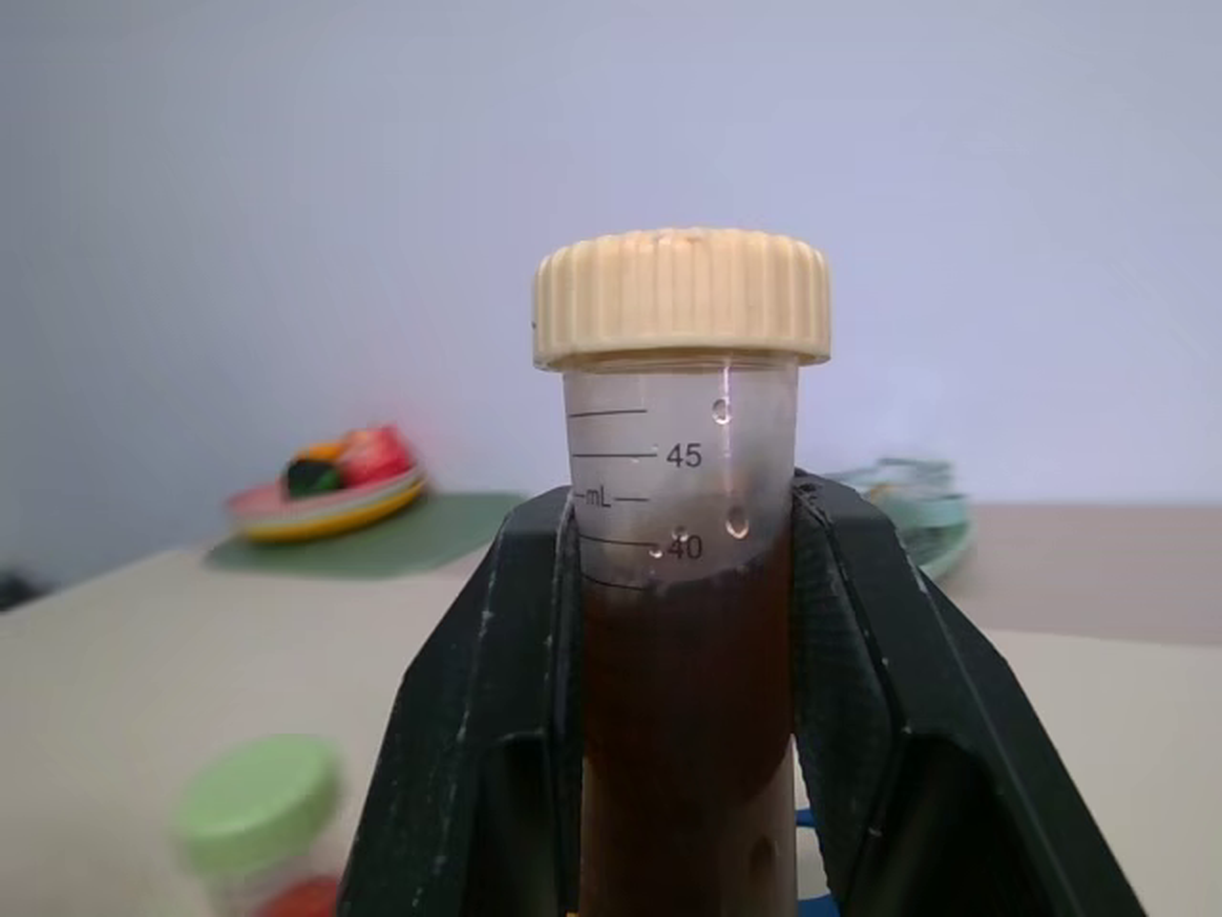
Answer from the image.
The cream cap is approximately 1.1 cm in width.
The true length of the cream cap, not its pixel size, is 3.1 cm.
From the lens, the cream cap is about 7.3 cm away.
